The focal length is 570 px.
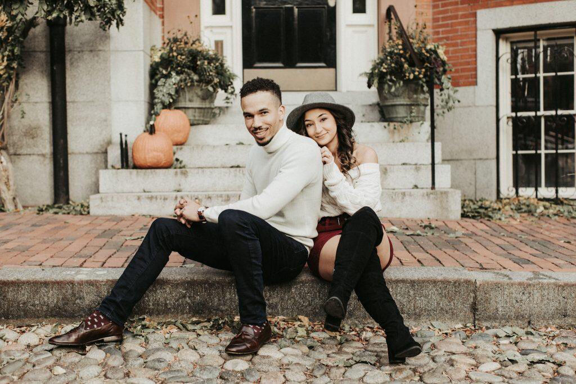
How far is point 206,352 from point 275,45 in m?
5.47

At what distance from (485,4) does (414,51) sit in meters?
1.34

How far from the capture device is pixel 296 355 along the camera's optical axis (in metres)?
2.60

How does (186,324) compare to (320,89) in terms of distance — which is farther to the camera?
(320,89)

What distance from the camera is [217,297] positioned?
118 inches

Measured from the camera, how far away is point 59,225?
4.84 m

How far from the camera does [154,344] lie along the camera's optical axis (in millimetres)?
2709

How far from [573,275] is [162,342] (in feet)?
7.04

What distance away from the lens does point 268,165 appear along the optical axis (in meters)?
2.85

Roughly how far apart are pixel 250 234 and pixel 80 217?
323 centimetres

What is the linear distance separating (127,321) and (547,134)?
18.8ft

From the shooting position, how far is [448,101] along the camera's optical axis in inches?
252

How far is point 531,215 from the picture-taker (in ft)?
19.0

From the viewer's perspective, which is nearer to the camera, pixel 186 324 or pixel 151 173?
pixel 186 324

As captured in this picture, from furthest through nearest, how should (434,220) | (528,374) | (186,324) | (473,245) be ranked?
(434,220) → (473,245) → (186,324) → (528,374)

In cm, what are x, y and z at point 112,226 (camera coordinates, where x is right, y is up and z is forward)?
(-147, -29, 476)

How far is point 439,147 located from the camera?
19.4 feet

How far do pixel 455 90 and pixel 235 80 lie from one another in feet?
8.91

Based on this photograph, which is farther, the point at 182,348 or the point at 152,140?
the point at 152,140

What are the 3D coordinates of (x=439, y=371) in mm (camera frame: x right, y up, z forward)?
(640, -758, 2404)

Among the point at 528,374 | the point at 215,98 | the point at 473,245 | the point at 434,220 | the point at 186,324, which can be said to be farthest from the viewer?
the point at 215,98

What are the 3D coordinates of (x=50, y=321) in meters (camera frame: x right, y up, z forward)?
(-1.24, -0.68, 2.97)

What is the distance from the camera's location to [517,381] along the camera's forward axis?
2287 mm
